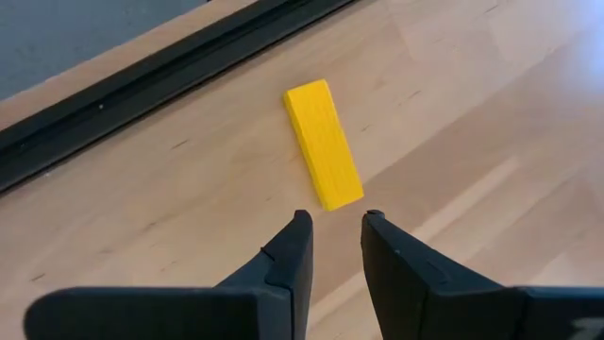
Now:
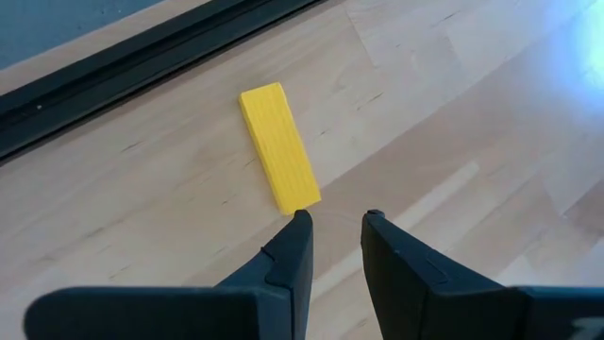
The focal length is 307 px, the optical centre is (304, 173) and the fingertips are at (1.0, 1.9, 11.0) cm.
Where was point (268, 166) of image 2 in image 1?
[312, 163]
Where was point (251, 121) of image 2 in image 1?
[297, 118]
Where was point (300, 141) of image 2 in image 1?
[344, 137]
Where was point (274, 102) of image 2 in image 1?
[319, 99]
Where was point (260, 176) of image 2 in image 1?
[304, 172]
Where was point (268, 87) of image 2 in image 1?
[314, 84]
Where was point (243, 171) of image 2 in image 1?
[286, 168]
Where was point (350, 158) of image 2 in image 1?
[391, 154]
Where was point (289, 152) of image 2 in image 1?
[333, 149]
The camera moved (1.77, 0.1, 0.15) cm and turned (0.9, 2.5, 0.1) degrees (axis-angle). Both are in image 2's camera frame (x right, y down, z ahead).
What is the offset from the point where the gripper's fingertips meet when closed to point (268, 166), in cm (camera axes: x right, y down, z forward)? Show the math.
Same point in image 1: (312, 163)
Lens distortion: small
Without the rotation = (312, 163) rotated by (-0.9, -2.5, -0.1) degrees = (299, 168)
Disparity in x = 299 − 268 = 31 px
Pixels from centre = 299 − 304 = -5 px
Depth = (focal length × move right − pixels from centre × move ahead) ÷ disparity = (307 × 1.77 − (-5) × 0.15) ÷ 31 = (543.39 − (-0.75)) ÷ 31 = 544.14 ÷ 31 = 17.6 cm
Right of the camera = (x − centre x) × depth ÷ focal length = (268 − 304) × 17.6 ÷ 307 = -2.1 cm
Down from the camera = (y − centre y) × depth ÷ focal length = (166 − 173) × 17.6 ÷ 307 = -0.4 cm
Offset = (right, down, depth) − fingertips = (-2.1, -0.4, 17.6) − (1.0, 1.9, 11.0) = (-3.1, -2.3, 6.6) cm
Is that point where the fingertips would close? no
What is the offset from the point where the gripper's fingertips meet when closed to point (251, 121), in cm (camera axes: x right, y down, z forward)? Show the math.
Same point in image 1: (297, 118)
Lens distortion: small
Without the rotation = (297, 118) rotated by (-0.9, -2.5, -0.1) degrees = (284, 123)
Disparity in x = 284 − 251 = 33 px
Pixels from centre = 284 − 304 = -20 px
Depth = (focal length × move right − pixels from centre × move ahead) ÷ disparity = (307 × 1.77 − (-20) × 0.15) ÷ 33 = (543.39 − (-3)) ÷ 33 = 546.39 ÷ 33 = 16.6 cm
Right of the camera = (x − centre x) × depth ÷ focal length = (251 − 304) × 16.6 ÷ 307 = -2.9 cm
Down from the camera = (y − centre y) × depth ÷ focal length = (121 − 173) × 16.6 ÷ 307 = -2.8 cm
Offset = (right, down, depth) − fingertips = (-2.9, -2.8, 16.6) − (1.0, 1.9, 11.0) = (-3.9, -4.7, 5.6) cm
Is that point where the fingertips would close? no
